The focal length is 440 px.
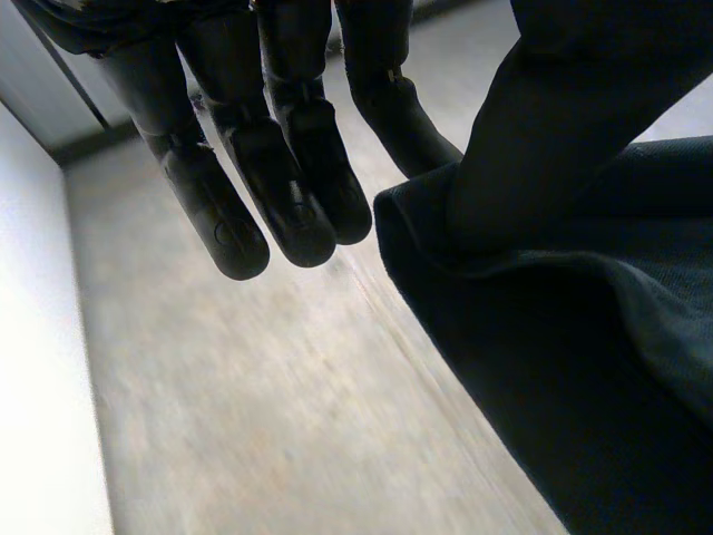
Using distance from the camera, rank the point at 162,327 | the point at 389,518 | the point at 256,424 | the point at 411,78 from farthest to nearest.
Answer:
the point at 411,78
the point at 162,327
the point at 256,424
the point at 389,518

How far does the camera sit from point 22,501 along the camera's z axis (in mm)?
552

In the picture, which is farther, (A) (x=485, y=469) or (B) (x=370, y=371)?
(B) (x=370, y=371)

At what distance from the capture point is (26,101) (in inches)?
43.64

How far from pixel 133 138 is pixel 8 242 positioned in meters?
0.594

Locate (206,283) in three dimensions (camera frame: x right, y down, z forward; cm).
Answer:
(-33.1, 2.7, 95.8)

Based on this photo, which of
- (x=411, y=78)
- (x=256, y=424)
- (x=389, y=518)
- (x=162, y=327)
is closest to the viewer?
(x=389, y=518)

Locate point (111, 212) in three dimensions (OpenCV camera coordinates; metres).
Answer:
(-0.638, -0.153, 1.128)

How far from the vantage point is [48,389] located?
2.320 ft

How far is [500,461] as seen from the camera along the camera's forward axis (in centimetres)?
68.7

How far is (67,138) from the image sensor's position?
1.210m

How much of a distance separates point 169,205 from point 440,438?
860 mm

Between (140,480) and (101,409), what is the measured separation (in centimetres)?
16.9

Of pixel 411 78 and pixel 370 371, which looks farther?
pixel 411 78

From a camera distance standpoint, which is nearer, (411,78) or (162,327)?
(162,327)

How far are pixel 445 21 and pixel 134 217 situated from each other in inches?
46.29

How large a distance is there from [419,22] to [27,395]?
1504mm

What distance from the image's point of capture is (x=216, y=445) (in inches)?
29.77

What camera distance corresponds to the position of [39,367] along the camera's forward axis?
71.2 cm

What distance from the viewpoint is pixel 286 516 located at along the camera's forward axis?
679 mm

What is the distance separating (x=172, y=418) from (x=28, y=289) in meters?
0.353

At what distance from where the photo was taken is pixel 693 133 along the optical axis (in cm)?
103.2

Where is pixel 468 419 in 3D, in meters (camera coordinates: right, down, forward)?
(0.185, 0.248, 0.729)
